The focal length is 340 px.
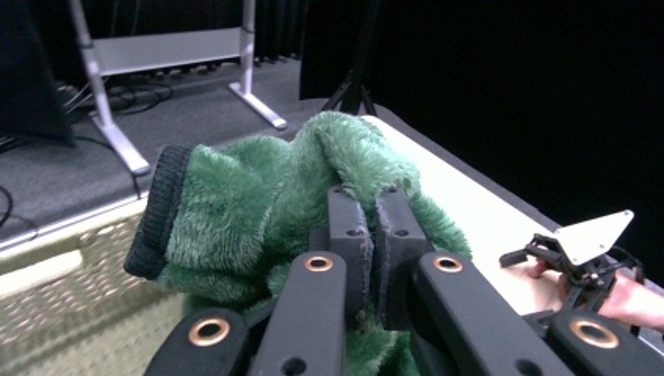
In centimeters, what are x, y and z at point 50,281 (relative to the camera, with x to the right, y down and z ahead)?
(-26.3, 8.7, 31.5)

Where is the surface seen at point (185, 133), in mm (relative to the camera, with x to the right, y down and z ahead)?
(-719, -267, 1662)

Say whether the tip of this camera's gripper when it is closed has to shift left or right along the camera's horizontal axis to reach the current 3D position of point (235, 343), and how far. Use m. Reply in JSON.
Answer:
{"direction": "left", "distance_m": 0.025}

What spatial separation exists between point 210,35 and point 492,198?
5.189 ft

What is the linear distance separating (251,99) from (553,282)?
177.1 centimetres

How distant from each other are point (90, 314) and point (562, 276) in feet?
1.931

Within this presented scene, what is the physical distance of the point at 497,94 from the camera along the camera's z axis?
1.312m

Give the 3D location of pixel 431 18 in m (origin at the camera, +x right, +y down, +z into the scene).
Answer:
(0.415, -0.713, 1.415)

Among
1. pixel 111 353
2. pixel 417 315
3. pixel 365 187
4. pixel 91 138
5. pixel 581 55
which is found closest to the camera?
pixel 417 315

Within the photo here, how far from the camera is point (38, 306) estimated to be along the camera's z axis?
32.3cm

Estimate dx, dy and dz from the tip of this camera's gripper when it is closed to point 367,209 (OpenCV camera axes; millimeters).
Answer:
(1, -1, -13)

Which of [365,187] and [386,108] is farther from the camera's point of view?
[386,108]

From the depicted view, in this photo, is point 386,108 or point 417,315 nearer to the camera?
point 417,315

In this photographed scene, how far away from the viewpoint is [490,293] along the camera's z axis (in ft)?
0.208

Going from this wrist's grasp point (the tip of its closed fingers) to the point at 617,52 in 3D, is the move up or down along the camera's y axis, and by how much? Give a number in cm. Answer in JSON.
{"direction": "up", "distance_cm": 40.8}

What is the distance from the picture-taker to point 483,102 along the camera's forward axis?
1367 mm

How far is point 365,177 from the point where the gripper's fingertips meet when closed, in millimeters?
13

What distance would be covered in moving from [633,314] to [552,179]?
97.9 centimetres

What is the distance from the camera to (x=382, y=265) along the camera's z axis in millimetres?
84

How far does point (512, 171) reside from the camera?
137.3cm

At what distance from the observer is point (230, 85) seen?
2056 mm

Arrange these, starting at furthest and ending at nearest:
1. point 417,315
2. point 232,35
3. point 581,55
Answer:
point 232,35, point 581,55, point 417,315

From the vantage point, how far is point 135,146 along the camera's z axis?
153.3 cm

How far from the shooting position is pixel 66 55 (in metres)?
1.585

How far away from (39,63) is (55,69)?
0.696 metres

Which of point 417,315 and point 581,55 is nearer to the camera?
point 417,315

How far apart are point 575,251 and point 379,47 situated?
58.43 inches
